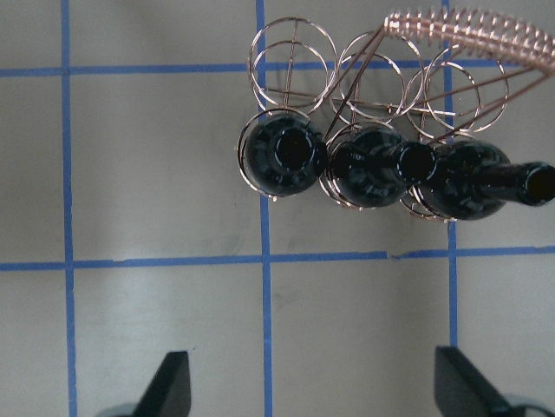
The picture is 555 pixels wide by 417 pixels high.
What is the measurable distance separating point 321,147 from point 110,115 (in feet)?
0.980

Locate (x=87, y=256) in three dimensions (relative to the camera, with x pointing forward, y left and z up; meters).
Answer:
(0.495, 0.242, -0.063)

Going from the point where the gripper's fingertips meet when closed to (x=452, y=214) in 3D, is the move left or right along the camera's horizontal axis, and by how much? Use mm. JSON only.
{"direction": "right", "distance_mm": 139}

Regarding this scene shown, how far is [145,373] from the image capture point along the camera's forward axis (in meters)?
0.499

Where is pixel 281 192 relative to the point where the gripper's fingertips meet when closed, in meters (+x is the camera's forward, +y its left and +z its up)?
(0.189, 0.012, 0.072)

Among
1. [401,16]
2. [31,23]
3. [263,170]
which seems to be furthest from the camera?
[31,23]

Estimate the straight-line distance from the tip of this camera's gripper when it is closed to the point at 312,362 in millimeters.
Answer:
373

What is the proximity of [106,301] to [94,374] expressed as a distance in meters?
0.094

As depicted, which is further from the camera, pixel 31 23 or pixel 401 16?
pixel 31 23

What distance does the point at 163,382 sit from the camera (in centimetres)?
12.0

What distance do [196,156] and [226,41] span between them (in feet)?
0.485

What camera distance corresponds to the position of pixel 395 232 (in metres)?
0.506

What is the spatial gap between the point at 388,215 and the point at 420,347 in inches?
6.85

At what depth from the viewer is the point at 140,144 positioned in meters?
0.495

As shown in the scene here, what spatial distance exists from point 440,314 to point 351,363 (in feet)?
0.423

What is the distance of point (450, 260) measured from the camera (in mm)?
509

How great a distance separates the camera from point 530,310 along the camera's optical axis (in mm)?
514

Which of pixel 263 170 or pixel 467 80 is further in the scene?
pixel 467 80

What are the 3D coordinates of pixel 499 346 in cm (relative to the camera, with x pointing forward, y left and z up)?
(51.3, -27.8, -18.0)

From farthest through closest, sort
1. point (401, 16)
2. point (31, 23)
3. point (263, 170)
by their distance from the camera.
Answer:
point (31, 23) → point (263, 170) → point (401, 16)

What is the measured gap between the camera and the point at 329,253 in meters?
0.504

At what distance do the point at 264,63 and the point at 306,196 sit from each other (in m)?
0.173

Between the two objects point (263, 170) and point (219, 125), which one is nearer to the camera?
point (263, 170)

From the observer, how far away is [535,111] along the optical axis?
0.509 metres

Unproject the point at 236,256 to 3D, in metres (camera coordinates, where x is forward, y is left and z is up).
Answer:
(0.501, 0.058, -0.063)

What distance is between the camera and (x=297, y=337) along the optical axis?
50.5cm

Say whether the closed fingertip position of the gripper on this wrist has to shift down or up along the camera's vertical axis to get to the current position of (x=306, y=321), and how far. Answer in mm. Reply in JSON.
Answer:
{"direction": "down", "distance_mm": 86}
